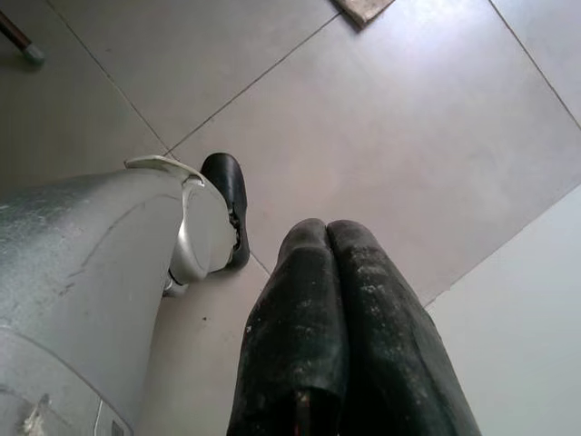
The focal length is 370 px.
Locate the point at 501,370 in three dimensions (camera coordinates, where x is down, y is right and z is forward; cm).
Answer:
(17.2, 22.8, 39.9)

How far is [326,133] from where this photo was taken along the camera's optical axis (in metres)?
0.65

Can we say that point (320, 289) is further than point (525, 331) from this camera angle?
No

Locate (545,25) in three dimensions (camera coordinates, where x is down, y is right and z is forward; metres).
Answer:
(-0.329, 0.444, 0.647)

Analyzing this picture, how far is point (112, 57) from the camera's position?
0.63 m

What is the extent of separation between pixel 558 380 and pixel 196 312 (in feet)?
1.77

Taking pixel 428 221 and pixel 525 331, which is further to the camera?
pixel 428 221

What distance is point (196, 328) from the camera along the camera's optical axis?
67.4cm

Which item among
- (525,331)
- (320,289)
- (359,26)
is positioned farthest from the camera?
(359,26)

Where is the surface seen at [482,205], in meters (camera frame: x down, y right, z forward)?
(-0.013, 0.347, 0.669)

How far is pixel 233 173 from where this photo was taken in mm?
613

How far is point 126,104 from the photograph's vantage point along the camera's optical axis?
64.1cm

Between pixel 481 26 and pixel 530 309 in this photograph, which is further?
pixel 481 26

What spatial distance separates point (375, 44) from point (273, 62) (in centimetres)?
18.1

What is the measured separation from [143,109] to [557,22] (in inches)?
29.25

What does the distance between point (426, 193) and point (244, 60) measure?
1.317 feet

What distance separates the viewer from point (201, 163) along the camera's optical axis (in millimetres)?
653

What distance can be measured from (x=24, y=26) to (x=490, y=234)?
0.89 m

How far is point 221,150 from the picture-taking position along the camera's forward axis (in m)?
0.65

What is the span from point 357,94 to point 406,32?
138mm

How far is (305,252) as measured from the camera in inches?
2.86

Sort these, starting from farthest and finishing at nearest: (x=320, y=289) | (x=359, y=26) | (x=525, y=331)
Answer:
(x=359, y=26) > (x=525, y=331) > (x=320, y=289)

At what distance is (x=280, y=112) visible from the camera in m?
0.65
